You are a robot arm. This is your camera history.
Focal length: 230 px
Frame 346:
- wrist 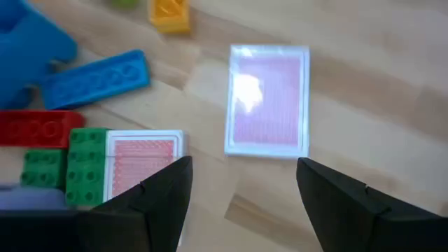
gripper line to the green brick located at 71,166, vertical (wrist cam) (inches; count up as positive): -1.6
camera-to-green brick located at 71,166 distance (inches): 7.4
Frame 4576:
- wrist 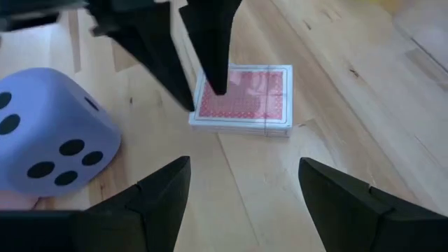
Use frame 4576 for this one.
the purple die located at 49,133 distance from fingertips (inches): 5.6
